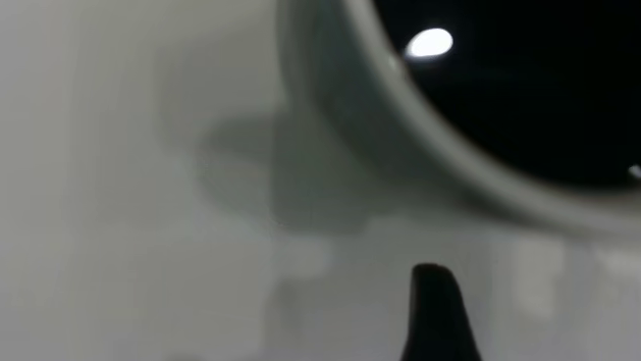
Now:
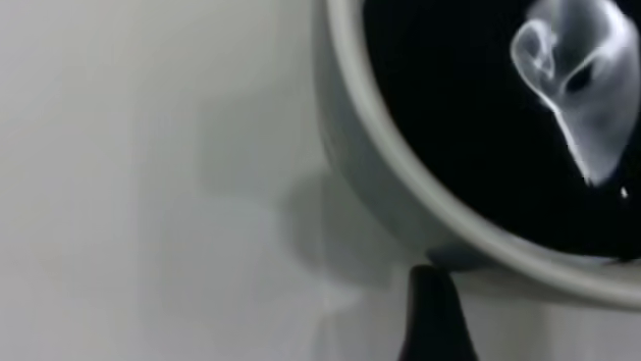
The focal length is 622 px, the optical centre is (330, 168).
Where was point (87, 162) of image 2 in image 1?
out of view
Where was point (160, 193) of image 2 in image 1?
out of view
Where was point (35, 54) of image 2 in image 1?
out of view
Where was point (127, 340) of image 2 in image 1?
out of view
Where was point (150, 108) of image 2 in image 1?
out of view
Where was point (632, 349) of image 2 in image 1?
out of view
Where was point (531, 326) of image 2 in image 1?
out of view
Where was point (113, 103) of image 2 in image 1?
out of view
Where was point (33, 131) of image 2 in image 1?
out of view
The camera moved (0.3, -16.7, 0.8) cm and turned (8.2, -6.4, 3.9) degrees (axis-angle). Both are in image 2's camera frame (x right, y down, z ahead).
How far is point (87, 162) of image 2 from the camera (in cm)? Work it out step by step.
Match in image 1: out of view, so can't triangulate
Depth ≈ 19.1 cm
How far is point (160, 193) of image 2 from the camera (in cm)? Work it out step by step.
Match in image 1: out of view, so can't triangulate
Depth ≈ 18.8 cm
